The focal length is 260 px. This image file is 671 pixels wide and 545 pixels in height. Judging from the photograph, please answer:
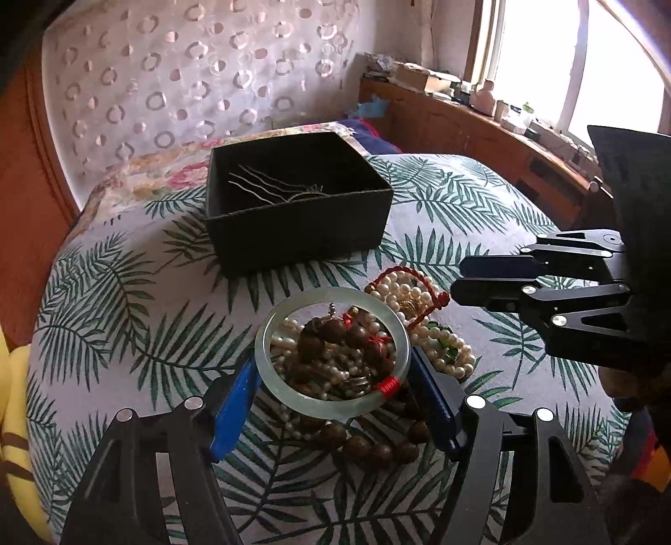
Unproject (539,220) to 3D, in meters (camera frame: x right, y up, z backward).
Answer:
(0.299, 0.094, -0.280)

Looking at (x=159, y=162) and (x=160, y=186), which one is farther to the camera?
(x=159, y=162)

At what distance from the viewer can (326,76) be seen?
1.51 metres

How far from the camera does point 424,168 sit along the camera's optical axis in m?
0.32

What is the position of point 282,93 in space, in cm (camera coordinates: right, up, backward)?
(-39.6, 143.9, -151.0)

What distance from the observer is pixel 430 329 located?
151 mm

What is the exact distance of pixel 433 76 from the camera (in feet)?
3.74

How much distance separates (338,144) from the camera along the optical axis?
0.754ft

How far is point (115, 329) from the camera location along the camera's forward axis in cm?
14.4

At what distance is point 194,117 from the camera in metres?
1.35

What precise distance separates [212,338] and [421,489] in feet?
0.51

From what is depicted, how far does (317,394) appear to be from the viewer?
0.428 ft

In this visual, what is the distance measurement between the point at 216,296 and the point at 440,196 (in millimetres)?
261

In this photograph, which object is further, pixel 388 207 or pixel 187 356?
pixel 388 207

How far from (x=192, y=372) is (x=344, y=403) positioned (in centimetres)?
10.2

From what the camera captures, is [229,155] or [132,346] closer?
[132,346]

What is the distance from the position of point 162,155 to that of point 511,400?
1461 millimetres
